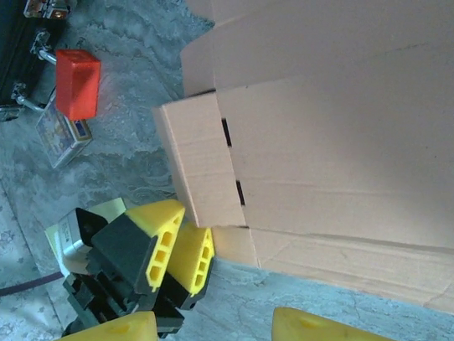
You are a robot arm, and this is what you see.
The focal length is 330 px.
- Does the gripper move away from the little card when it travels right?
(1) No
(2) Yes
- 2
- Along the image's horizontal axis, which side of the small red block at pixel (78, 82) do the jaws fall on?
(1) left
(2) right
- 2
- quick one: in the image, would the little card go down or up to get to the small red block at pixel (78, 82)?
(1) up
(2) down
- 1
